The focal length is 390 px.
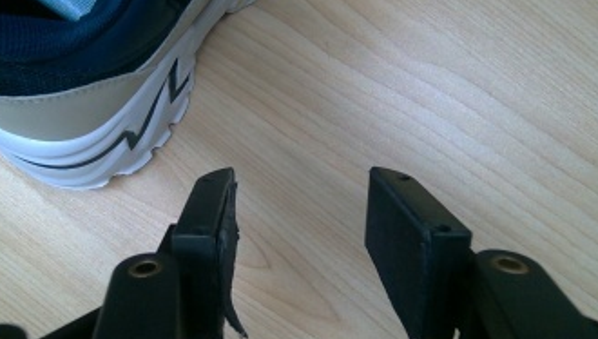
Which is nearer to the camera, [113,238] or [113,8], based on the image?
[113,8]

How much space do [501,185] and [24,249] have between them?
22.8cm

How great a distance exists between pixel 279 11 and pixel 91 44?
4.19 inches

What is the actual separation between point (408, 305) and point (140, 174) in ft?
0.461

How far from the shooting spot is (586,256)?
0.644 ft

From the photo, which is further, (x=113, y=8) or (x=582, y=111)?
(x=582, y=111)

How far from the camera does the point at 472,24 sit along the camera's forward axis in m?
0.199

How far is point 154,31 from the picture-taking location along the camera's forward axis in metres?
0.126

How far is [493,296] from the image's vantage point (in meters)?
0.065

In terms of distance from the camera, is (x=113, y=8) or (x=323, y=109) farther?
(x=323, y=109)

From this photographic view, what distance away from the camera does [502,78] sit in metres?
0.199

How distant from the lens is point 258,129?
187mm

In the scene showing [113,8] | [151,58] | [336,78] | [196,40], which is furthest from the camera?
[336,78]

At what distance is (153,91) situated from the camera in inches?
6.06

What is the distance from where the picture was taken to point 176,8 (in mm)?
130

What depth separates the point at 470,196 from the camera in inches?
7.62

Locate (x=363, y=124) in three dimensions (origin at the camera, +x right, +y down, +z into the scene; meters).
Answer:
(0.030, -0.022, 0.192)

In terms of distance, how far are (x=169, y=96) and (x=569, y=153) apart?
191 millimetres

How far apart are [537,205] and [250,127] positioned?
142 millimetres

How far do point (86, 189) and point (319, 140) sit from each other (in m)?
0.109

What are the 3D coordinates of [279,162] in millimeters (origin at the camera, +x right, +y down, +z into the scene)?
(-10, -3, 187)

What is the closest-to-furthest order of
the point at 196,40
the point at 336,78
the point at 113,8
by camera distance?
the point at 113,8, the point at 196,40, the point at 336,78

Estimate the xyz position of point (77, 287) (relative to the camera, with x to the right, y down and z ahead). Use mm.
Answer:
(-104, 55, 175)
